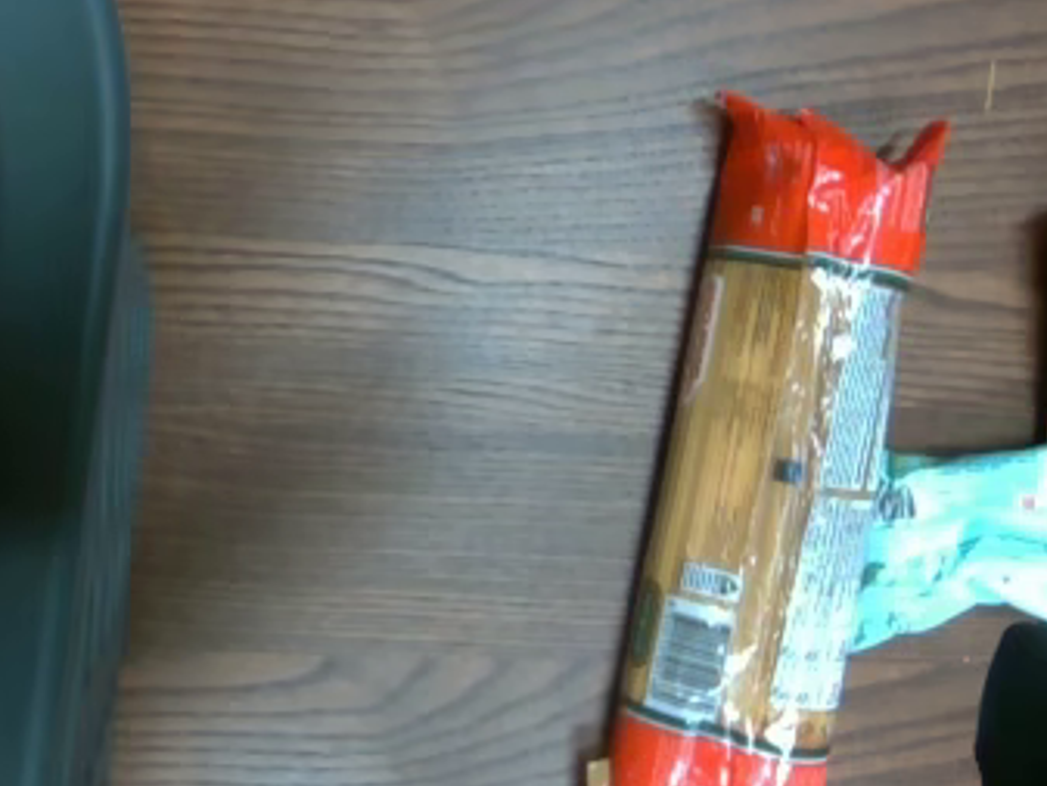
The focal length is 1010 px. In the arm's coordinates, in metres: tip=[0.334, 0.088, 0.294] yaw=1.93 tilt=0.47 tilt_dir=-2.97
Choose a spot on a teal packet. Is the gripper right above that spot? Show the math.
Teal packet: at (1011, 526)
Spot straight below the gripper: (357, 412)
Error right in the image ≈ 0.252 m
Error up in the image ≈ -0.041 m
Image right, in the arm's axes = (cos(yaw), sin(yaw)) = (cos(1.93), sin(1.93)) = (-0.352, 0.936)
Image up, in the arm's axes = (-sin(yaw), cos(yaw)) = (-0.936, -0.352)
Move = error right × image right + error up × image up = 0.252 × (-0.352, 0.936) + (-0.041) × (-0.936, -0.352) = (-0.050, 0.250) m
New position = tip + move = (0.334, 0.088) + (-0.050, 0.250) = (0.284, 0.338) m
Distance to move = √((-0.050)² + 0.250²) = 0.255 m
Lined up (within 0.02 m)? 0.255 ≥ 0.02, so no
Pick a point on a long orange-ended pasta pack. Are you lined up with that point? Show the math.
Long orange-ended pasta pack: at (709, 781)
Spot straight below the gripper: (357, 412)
Error right in the image ≈ 0.132 m
Error up in the image ≈ -0.135 m
Image right, in the arm's axes = (cos(yaw), sin(yaw)) = (cos(1.93), sin(1.93)) = (-0.352, 0.936)
Image up, in the arm's axes = (-sin(yaw), cos(yaw)) = (-0.936, -0.352)
Move = error right × image right + error up × image up = 0.132 × (-0.352, 0.936) + (-0.135) × (-0.936, -0.352) = (0.080, 0.171) m
New position = tip + move = (0.334, 0.088) + (0.080, 0.171) = (0.414, 0.259) m
Distance to move = √(0.080² + 0.171²) = 0.189 m
Lined up (within 0.02 m)? 0.189 ≥ 0.02, so no
